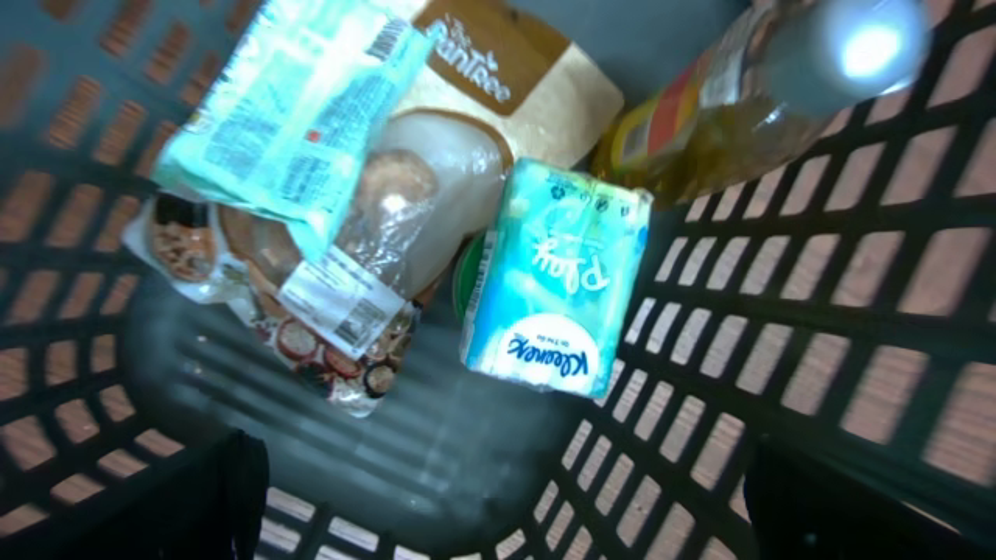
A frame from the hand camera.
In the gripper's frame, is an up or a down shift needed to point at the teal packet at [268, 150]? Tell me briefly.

It's up.

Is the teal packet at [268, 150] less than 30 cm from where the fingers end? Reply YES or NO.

YES

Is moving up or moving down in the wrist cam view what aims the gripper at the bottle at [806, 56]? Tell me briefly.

Up.

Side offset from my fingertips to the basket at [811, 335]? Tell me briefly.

10.1 cm right to line up with the basket at [811, 335].

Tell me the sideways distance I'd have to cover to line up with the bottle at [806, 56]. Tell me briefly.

About 8.1 cm right.

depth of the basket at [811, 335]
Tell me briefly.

16.2 cm from the camera.

